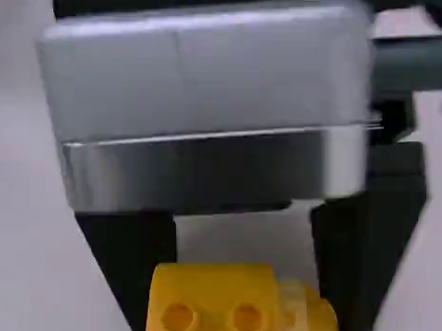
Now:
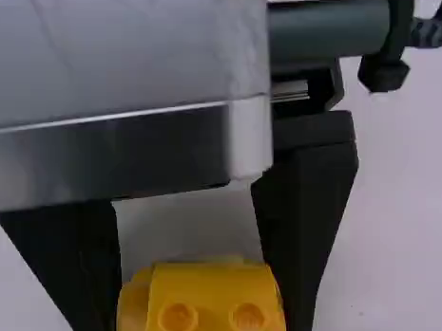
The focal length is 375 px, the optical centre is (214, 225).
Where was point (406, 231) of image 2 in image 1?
out of view
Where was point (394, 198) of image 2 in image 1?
out of view
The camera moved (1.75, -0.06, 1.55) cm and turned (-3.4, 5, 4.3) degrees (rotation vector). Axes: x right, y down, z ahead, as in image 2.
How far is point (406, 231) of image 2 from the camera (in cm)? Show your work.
Match in image 1: out of view, so can't triangulate
Estimated depth ~ 17.6 cm
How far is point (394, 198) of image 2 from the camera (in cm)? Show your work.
Match in image 1: out of view, so can't triangulate
Estimated depth ~ 18.7 cm
